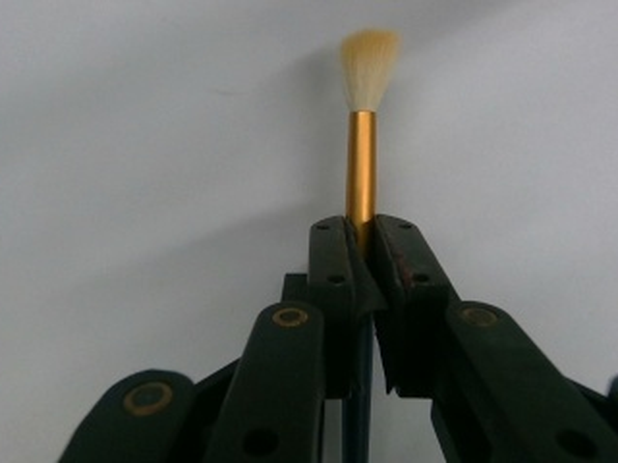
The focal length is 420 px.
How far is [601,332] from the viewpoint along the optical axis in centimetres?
11.9

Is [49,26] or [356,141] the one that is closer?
[356,141]

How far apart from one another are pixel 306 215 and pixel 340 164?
1.7 cm

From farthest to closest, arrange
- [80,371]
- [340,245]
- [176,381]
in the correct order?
1. [80,371]
2. [340,245]
3. [176,381]

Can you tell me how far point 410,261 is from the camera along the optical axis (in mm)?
80

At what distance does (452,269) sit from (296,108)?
0.064m

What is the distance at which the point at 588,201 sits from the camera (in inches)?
4.68

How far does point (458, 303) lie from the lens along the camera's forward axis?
0.250ft

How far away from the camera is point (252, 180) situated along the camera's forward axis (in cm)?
11.8

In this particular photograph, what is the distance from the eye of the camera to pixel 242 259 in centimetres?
11.8

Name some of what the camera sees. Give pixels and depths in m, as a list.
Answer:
- brush (362, 145): 0.095 m

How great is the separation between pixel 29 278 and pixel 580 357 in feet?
0.520

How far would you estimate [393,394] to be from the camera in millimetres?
113

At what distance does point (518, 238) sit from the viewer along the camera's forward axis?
119 mm

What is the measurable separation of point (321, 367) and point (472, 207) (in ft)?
0.252

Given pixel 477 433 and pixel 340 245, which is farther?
pixel 340 245

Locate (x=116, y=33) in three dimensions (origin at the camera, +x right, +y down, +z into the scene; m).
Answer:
(-0.054, -0.056, 0.118)

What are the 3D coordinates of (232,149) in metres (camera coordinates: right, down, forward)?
(-0.021, -0.023, 0.118)
